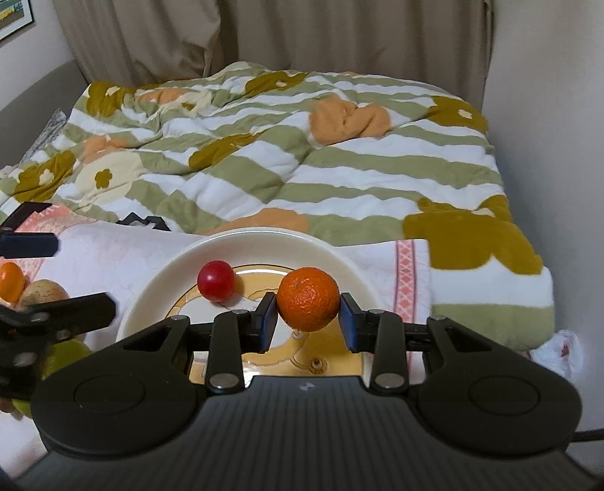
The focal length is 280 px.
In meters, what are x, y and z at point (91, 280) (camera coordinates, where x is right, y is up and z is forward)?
(-0.242, -0.055, 0.248)

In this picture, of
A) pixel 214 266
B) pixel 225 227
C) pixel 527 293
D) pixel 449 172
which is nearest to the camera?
pixel 214 266

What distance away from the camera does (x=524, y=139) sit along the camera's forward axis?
24.00 inches

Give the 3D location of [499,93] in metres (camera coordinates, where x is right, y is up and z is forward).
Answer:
(0.688, 0.489, 0.732)

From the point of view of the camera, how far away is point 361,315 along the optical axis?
0.343 feet

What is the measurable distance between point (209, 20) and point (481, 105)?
3.874 feet

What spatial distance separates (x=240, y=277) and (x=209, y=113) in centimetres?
85.1

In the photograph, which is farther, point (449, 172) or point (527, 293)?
point (449, 172)

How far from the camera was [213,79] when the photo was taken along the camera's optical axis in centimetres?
102.4

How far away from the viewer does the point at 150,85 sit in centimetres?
111.5

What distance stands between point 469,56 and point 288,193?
98.0cm

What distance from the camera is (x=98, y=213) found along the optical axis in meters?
0.594

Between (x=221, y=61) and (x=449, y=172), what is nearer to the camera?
(x=449, y=172)

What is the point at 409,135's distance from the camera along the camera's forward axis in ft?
2.140

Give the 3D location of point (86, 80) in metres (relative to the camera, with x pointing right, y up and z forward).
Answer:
(-1.339, 0.926, 1.131)

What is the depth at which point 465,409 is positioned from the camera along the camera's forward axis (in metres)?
0.042

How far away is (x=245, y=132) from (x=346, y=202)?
1.368ft

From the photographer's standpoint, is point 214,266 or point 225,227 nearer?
point 214,266

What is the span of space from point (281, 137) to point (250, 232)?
0.460 meters

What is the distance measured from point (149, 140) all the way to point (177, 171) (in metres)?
0.289

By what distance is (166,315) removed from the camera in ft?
0.682

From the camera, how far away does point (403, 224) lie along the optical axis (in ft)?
1.344

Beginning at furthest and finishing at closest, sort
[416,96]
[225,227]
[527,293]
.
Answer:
[416,96] → [225,227] → [527,293]
